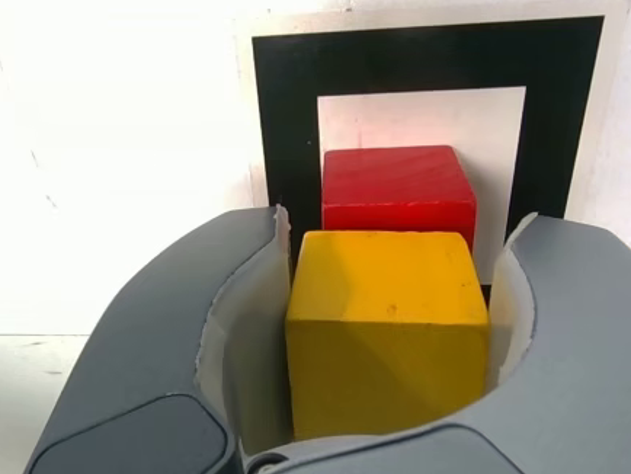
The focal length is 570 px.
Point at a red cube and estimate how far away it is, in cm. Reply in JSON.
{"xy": [375, 188], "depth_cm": 15.2}
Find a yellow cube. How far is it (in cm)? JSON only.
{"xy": [386, 326], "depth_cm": 11.0}
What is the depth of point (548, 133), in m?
0.172
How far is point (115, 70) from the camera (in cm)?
17.2
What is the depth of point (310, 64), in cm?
16.7
